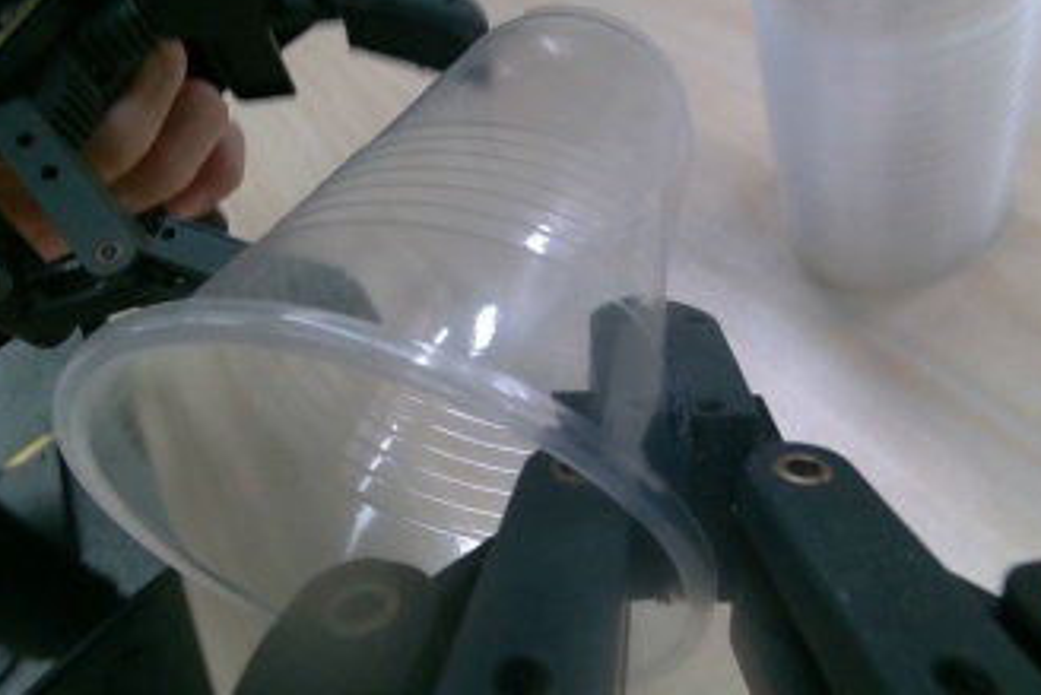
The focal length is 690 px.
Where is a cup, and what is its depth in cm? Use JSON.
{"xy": [902, 20], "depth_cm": 14.7}
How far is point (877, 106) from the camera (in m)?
0.17
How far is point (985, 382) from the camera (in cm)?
19.5
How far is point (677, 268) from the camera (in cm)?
25.4
